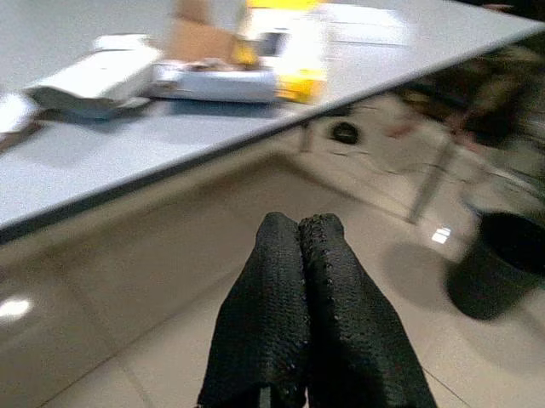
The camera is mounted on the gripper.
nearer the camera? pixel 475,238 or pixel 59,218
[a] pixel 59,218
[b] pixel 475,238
a
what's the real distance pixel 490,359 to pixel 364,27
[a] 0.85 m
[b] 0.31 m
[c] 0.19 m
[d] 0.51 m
a
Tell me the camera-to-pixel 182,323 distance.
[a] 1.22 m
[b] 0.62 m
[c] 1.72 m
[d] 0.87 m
d
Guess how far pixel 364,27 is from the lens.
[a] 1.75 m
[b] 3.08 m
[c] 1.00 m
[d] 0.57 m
d
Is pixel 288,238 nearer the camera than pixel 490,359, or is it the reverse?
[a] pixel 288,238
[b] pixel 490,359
a
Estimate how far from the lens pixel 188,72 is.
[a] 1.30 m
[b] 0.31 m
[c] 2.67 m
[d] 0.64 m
b
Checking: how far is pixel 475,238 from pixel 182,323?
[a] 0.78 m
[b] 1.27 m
a
